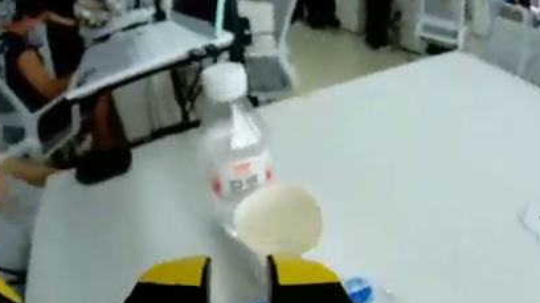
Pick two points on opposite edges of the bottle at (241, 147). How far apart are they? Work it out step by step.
True size: about 4.8 cm
Opposite edges: (206, 153), (266, 143)
Apparent size = sqrt((266 - 206)^2 + (153 - 143)^2) = 61 px
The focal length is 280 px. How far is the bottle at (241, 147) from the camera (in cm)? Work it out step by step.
Distance from the camera = focal length * true size / apparent size = 280 * 4.8 / 61 = 22.0 cm
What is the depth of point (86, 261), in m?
0.267
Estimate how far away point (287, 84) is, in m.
1.446
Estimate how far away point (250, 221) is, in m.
0.203
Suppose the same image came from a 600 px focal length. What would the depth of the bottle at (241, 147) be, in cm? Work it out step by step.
Distance from the camera = focal length * true size / apparent size = 600 * 4.8 / 61 = 47.2 cm
